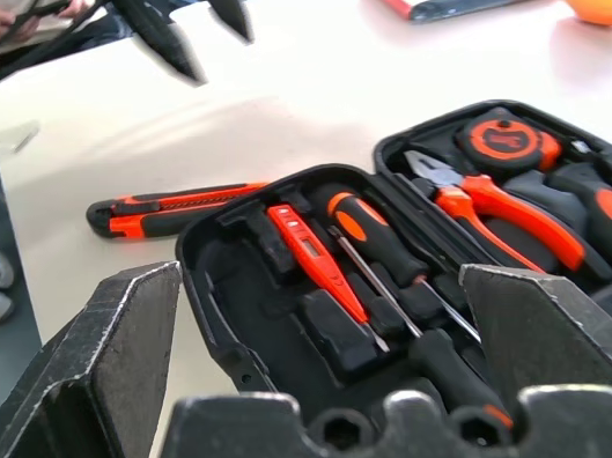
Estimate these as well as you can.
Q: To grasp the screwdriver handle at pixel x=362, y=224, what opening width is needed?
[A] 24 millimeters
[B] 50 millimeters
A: [A]
